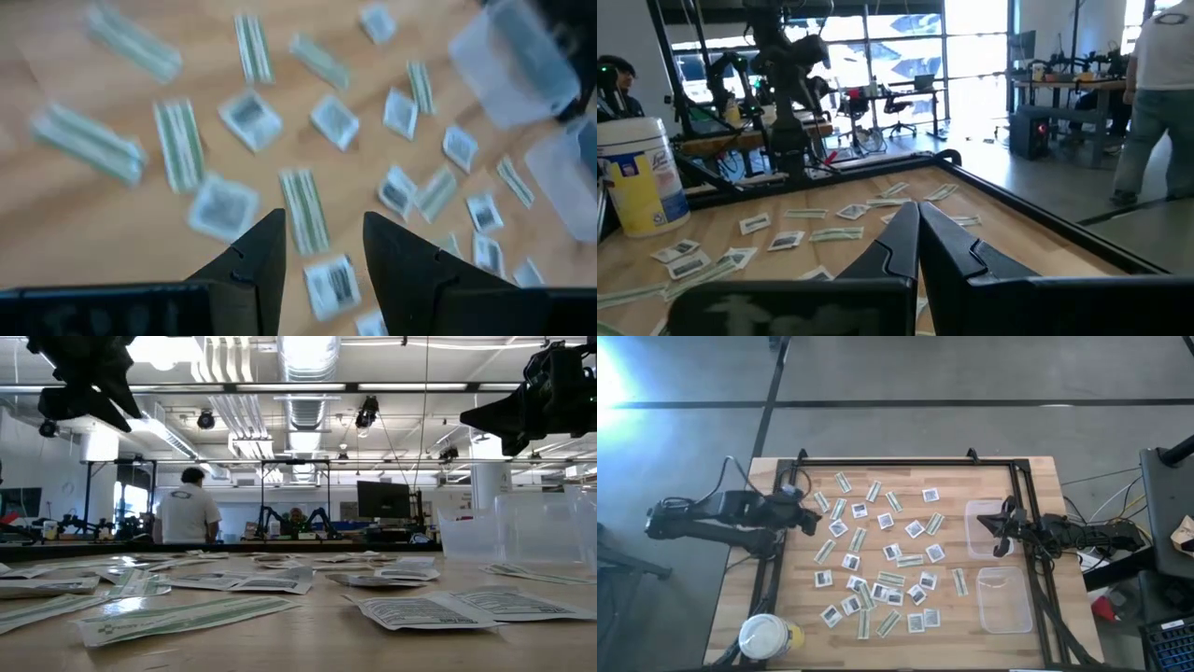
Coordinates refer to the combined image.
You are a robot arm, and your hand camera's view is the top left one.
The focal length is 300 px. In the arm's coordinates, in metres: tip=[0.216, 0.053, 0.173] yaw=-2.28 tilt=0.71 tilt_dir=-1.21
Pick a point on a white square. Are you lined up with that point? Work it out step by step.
White square: pixel (225, 207)
Spot straight below the gripper: (236, 240)
Error right in the image ~ -0.012 m
Error up in the image ~ 0.028 m
Image right, in the arm's axes = (cos(yaw), sin(yaw)) = (cos(-2.28), sin(-2.28)) = (-0.651, -0.759)
Image up, in the arm's axes = (-sin(yaw), cos(yaw)) = (0.759, -0.651)
Move = error right * image right + error up * image up = -0.012 * (-0.651, -0.759) + 0.028 * (0.759, -0.651) = (0.029, -0.009) m
Goal = tip + move = (0.216, 0.053) + (0.029, -0.009) = (0.245, 0.044) m
Distance to move = sqrt(0.029**2 + (-0.009)**2) = 0.030 m
Lined up (within 0.02 m)? 0.030 >= 0.02, so no
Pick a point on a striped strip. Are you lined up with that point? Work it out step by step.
Striped strip: pixel (303, 207)
Spot straight below the gripper: (236, 240)
Error right in the image ~ 0.062 m
Error up in the image ~ 0.032 m
Image right, in the arm's axes = (cos(yaw), sin(yaw)) = (cos(-2.28), sin(-2.28)) = (-0.651, -0.759)
Image up, in the arm's axes = (-sin(yaw), cos(yaw)) = (0.759, -0.651)
Move = error right * image right + error up * image up = 0.062 * (-0.651, -0.759) + 0.032 * (0.759, -0.651) = (-0.016, -0.068) m
Goal = tip + move = (0.216, 0.053) + (-0.016, -0.068) = (0.200, -0.015) m
Distance to move = sqrt((-0.016)**2 + (-0.068)**2) = 0.070 m
Lined up (within 0.02 m)? 0.070 >= 0.02, so no
